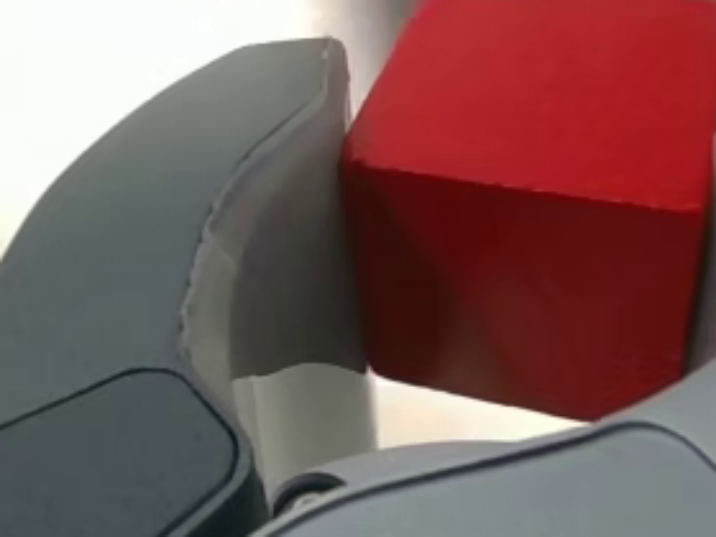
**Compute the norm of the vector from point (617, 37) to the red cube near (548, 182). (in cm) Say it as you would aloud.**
Three centimetres

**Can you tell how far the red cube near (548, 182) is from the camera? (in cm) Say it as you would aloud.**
Ten centimetres

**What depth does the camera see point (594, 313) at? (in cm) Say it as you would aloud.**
Eleven centimetres

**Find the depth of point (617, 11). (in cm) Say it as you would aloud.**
Twelve centimetres

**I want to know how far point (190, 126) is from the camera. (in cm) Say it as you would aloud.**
Ten centimetres

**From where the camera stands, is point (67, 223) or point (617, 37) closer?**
Point (67, 223)

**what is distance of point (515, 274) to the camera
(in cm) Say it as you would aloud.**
Eleven centimetres

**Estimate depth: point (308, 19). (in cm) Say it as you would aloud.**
Seventeen centimetres

